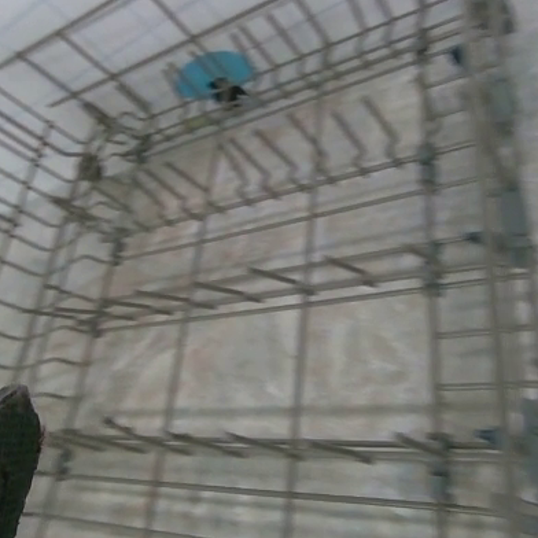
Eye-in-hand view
- Is the rack seen at <294, 183> still farther away than 6 inches along the line the tool tip is pointing?
A: No
B: Yes
- B
- Is the pointing axis of your fingers within 2 inches of the rack seen at <294, 183>?
A: Yes
B: No
- B
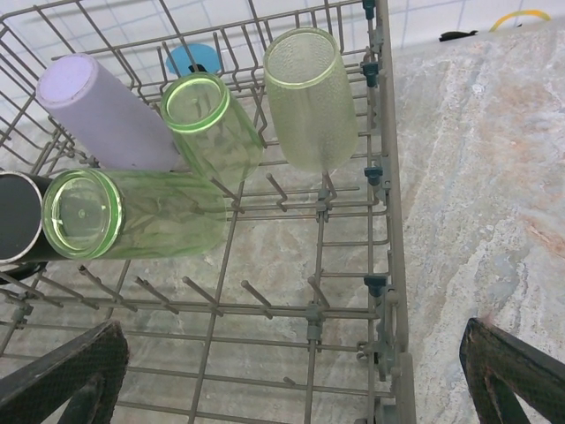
- Is the tines seen at <159, 294> still farther away than 5 inches along the line the tool tip is pointing?
A: Yes
B: No
- A
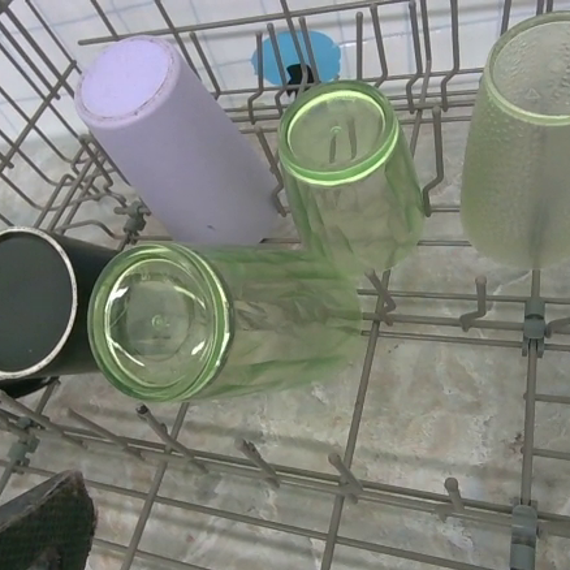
- Is the black mug seen at <16, 302> still farther away than 5 inches along the line the tool tip is pointing?
A: No
B: Yes
- B
